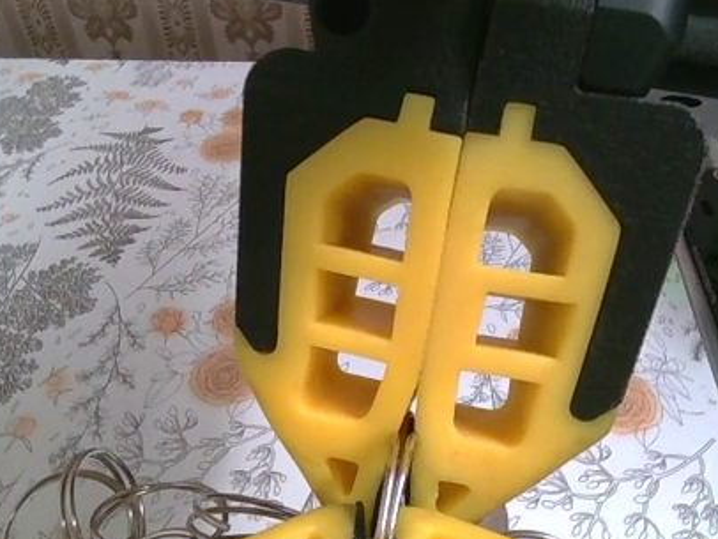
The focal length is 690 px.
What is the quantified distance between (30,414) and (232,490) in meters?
0.119

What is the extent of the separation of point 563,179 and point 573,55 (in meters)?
0.014

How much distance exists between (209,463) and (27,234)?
0.229 meters

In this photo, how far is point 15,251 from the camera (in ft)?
1.455

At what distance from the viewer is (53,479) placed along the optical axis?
1.060 feet

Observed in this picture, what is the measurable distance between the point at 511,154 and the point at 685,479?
28.8cm

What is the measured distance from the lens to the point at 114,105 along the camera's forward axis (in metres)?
0.573

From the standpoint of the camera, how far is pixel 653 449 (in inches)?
12.81

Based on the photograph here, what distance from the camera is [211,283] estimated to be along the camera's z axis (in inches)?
16.43

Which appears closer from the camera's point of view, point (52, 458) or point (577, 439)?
point (577, 439)

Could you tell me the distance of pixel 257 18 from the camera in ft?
2.131

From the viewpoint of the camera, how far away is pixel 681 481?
31.3 cm

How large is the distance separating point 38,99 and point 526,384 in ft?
1.940

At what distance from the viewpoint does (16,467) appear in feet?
1.081

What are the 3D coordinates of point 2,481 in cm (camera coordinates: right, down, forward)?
(-17.0, 10.1, 32.4)

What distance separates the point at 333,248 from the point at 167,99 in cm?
52.8

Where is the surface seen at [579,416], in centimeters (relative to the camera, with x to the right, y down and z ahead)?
(2.9, 2.0, 9.1)

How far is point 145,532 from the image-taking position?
30.2 cm

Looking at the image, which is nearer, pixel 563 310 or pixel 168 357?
pixel 563 310

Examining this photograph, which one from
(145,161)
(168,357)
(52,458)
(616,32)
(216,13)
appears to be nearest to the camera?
(616,32)

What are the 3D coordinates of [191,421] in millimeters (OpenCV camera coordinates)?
(-84, 77, 346)

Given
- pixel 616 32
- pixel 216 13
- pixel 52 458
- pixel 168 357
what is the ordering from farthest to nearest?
pixel 216 13 → pixel 168 357 → pixel 52 458 → pixel 616 32

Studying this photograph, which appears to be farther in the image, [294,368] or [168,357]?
[168,357]
